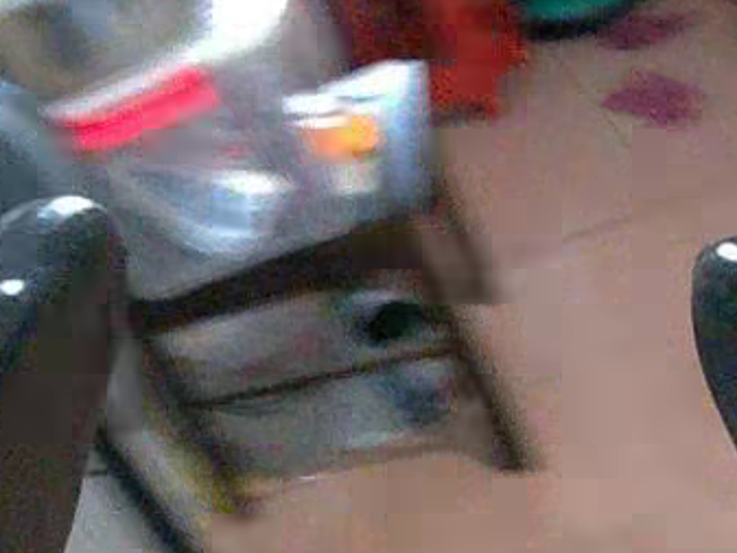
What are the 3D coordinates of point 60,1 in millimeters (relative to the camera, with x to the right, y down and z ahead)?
(-268, -240, 749)

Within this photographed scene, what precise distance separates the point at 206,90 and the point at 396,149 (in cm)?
25.4

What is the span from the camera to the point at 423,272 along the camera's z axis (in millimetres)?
900

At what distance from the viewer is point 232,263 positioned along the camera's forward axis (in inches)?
34.82

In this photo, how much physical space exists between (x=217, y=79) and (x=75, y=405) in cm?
72.6

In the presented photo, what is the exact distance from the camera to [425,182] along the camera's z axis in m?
0.892

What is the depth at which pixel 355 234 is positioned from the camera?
87.7 centimetres

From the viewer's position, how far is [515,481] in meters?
1.062

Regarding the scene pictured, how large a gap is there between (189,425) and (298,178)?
1.128 ft

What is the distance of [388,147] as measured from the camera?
965mm

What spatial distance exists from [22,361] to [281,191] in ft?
2.575

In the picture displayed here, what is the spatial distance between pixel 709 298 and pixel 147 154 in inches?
30.15

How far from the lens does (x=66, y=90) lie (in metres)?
0.795

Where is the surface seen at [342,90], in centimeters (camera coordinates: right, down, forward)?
(-3.2, -23.4, 109.7)

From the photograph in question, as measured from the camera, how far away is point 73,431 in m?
0.085

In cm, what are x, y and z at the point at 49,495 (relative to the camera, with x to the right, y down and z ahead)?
(-2.8, 1.9, 7.9)

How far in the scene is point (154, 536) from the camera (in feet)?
2.499
